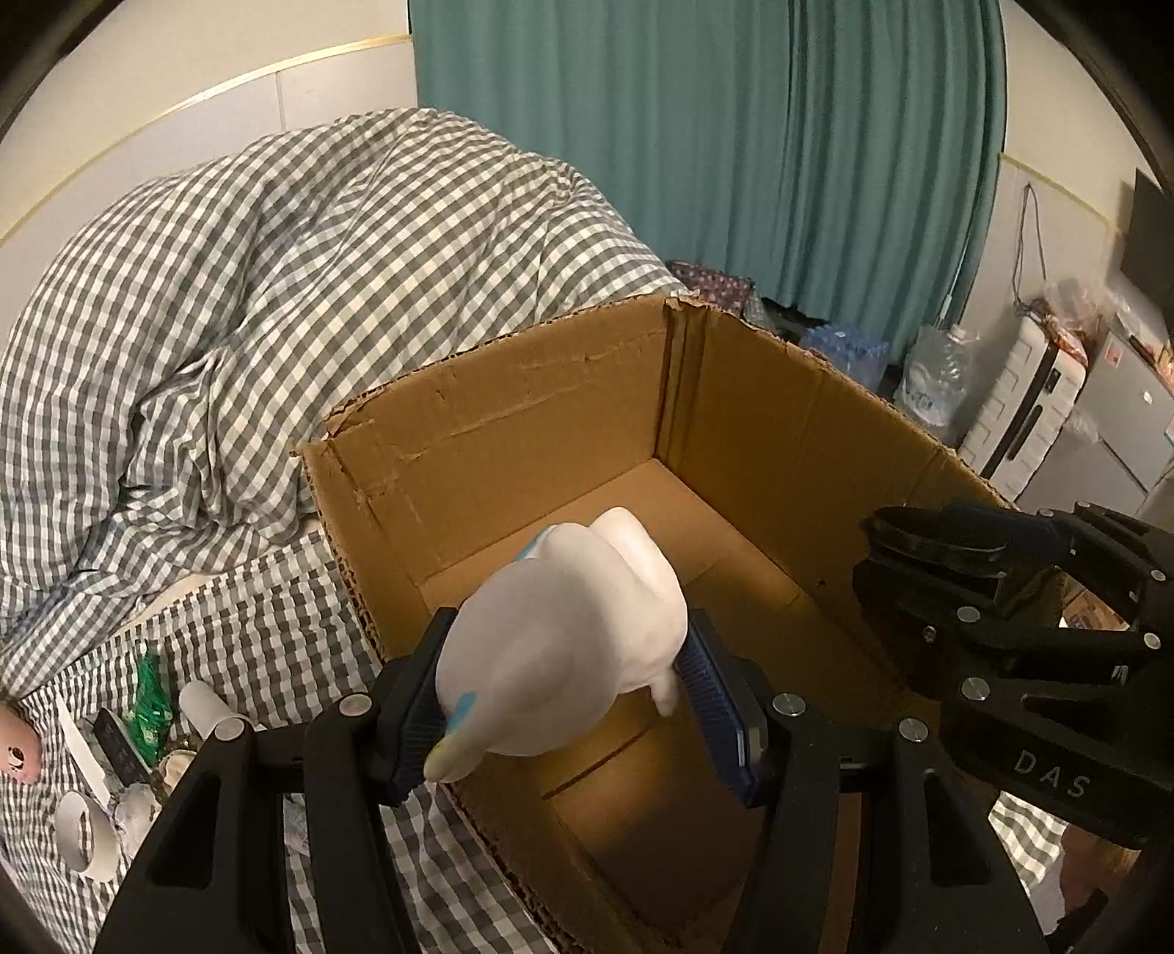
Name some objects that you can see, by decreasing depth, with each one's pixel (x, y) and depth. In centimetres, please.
- clear plastic bottle: [934, 384]; 109.6 cm
- brown cardboard box: [755, 466]; 26.1 cm

